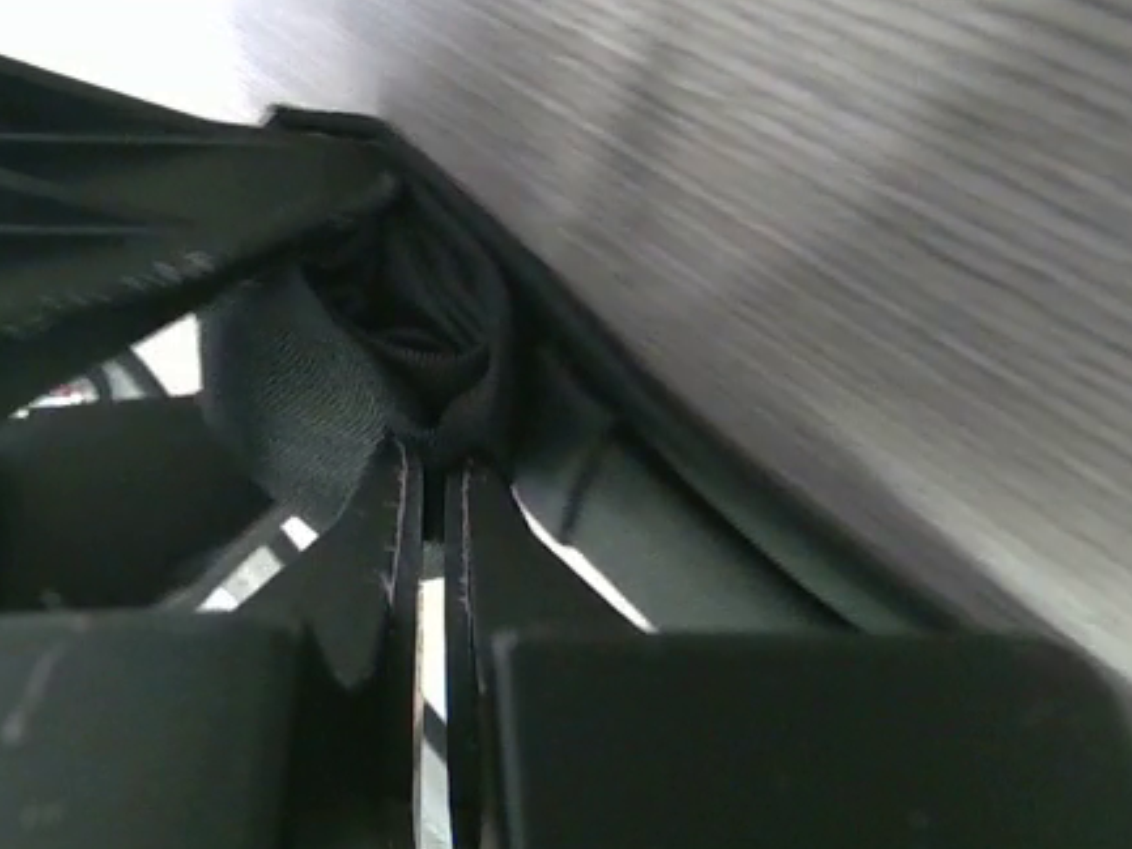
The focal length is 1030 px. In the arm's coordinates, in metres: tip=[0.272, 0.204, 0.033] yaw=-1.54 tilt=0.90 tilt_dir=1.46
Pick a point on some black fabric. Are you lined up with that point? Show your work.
Black fabric: at (380, 340)
Where the gripper would land if lowered straight down: (523, 415)
Error right in the image ≈ -0.018 m
Error up in the image ≈ 0.011 m
Image right, in the arm's axes = (cos(yaw), sin(yaw)) = (cos(-1.54), sin(-1.54)) = (0.031, -1.000)
Image up, in the arm's axes = (-sin(yaw), cos(yaw)) = (1.000, 0.031)
Move = error right * image right + error up * image up = -0.018 * (0.031, -1.000) + 0.011 * (1.000, 0.031) = (0.010, 0.018) m
Target = tip + move = (0.272, 0.204) + (0.010, 0.018) = (0.282, 0.222) m
Distance to move = sqrt(0.010^2 + 0.018^2) = 0.021 m
Lined up (within 0.02 m)? 0.021 >= 0.02, so no
